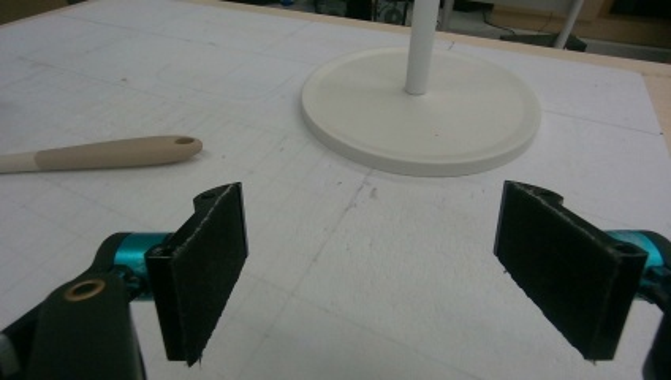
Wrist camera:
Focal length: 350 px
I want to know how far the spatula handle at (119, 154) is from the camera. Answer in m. 0.245 metres
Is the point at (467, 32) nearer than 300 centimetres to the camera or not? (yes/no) Yes
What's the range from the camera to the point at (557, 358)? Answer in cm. 15.2 centimetres
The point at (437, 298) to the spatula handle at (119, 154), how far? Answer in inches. 9.2 inches
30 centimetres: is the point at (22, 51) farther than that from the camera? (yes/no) Yes
